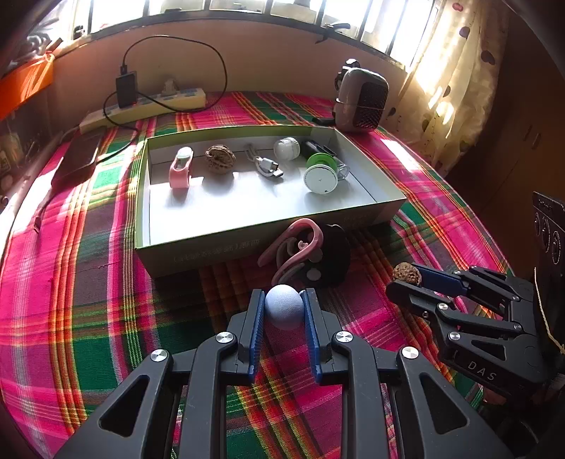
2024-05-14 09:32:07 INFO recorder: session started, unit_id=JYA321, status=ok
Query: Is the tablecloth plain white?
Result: No, the tablecloth is a bright plaid with pink, green and other colours.
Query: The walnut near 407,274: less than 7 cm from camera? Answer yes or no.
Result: no
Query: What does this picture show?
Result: Black robot grippers are working over a table with a colourful cloth, where a shallow box holds several small objects.
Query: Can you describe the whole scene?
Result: A table covered in a bright plaid cloth stands near a curved window, with a patterned curtain on the right. A shallow box of small items sits on it, with a power strip and cables behind. Black gripper fingers reach in from the bottom, and another black gripper comes in from the right.
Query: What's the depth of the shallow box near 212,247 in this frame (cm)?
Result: 13.3
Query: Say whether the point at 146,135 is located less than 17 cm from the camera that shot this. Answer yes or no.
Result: no
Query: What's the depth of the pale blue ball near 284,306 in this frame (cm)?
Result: 10.9
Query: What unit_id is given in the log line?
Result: The unit_id is JYA321.
